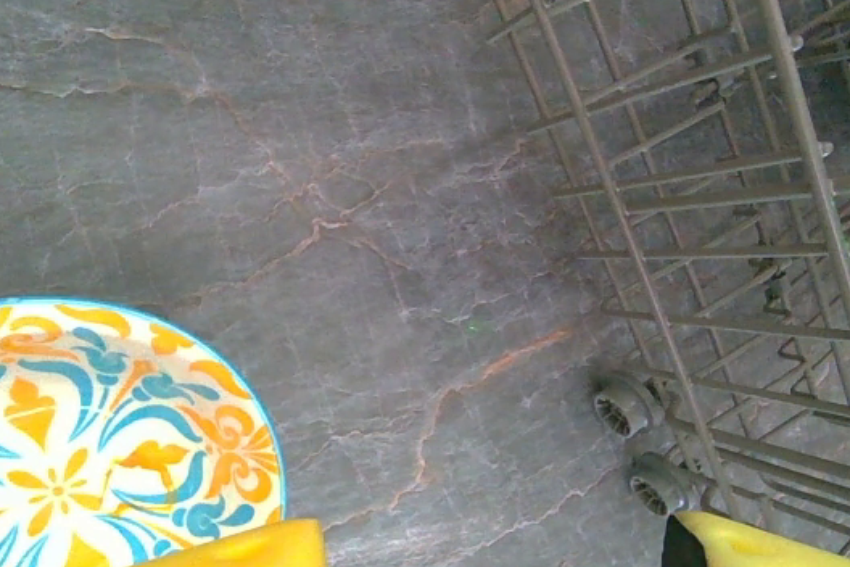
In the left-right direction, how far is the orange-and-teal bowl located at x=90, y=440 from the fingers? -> 131 millimeters to the left, more or less.
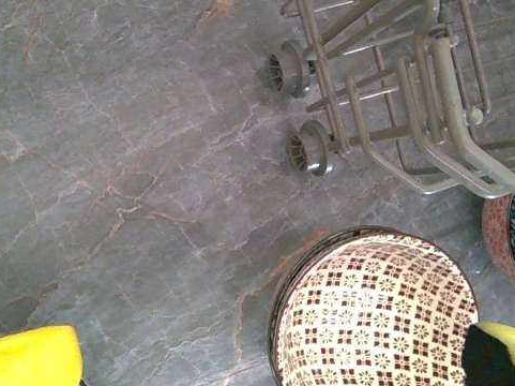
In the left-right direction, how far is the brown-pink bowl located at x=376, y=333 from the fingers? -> 70 millimeters to the right, more or less.
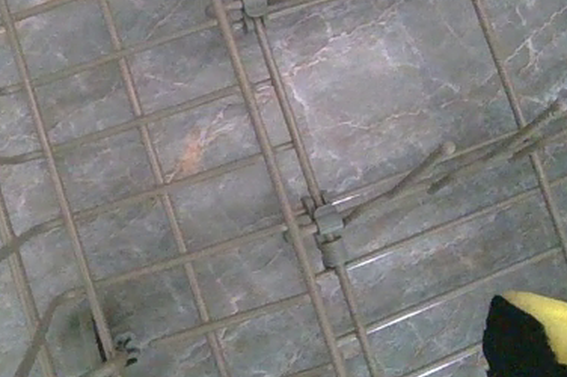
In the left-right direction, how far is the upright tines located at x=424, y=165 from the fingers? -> 101 millimeters to the right, more or less.
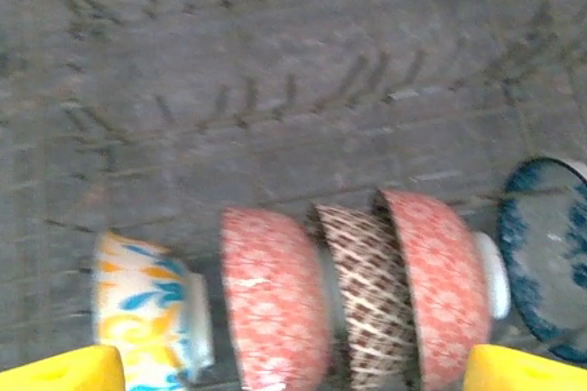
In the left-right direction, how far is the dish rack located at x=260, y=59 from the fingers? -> 27 millimeters to the left, more or less.
